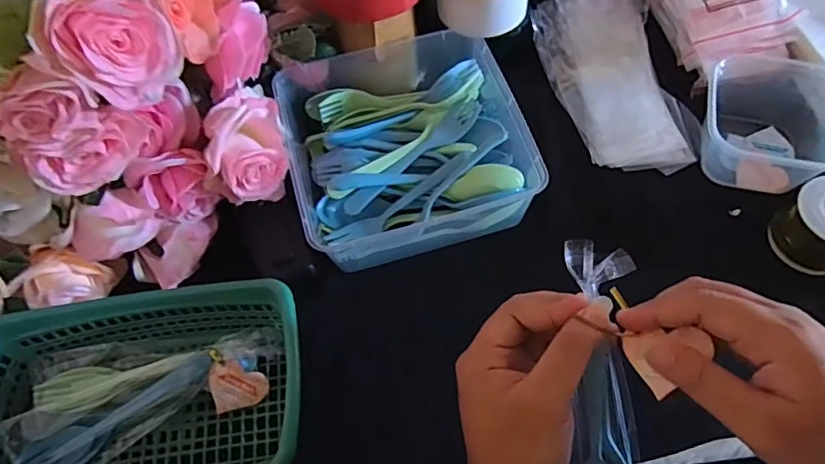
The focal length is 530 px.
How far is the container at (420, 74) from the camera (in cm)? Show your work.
Endpoints: (290, 179), (522, 113)
True size ≈ 22.2 cm
Apparent size = √((522 - 290)² + (179 - 113)²) = 241 px
Depth = focal length × true size / apparent size = 530 × 22.2 / 241 = 48.8 cm
